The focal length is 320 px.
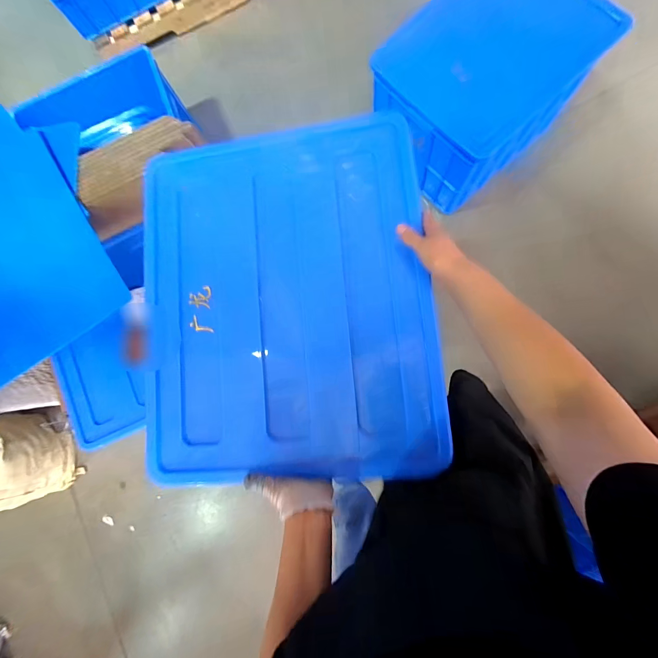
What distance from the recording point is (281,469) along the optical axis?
0.500 meters

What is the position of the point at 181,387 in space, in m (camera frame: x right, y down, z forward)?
(-0.258, 0.103, 0.558)

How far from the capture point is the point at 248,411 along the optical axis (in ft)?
1.758

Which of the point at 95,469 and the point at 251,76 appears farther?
the point at 251,76

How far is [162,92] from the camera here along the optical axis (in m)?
1.154

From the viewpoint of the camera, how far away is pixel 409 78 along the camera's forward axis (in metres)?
1.000

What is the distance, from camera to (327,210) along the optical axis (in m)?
0.553

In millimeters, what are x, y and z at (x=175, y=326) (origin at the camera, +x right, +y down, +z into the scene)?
(-273, -4, 565)

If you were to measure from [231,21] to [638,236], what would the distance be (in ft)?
6.906

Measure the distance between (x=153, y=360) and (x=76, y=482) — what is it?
128.3 cm

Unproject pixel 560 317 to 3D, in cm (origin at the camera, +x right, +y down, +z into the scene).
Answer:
(112.4, -5.7, 154.6)

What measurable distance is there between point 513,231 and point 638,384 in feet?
2.794

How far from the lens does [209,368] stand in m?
0.556

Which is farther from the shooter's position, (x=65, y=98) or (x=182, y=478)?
(x=65, y=98)

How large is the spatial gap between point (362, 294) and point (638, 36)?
172.6cm

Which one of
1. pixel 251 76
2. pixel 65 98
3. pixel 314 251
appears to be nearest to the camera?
pixel 314 251

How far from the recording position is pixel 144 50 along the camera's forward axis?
3.781 ft

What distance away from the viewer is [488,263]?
5.233ft

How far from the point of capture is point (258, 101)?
1828mm

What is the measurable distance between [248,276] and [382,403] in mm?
315

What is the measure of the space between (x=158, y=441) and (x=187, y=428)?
0.051 metres

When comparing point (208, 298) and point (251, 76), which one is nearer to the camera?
point (208, 298)

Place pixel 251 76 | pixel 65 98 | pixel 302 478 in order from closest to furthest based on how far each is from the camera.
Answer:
pixel 302 478
pixel 65 98
pixel 251 76
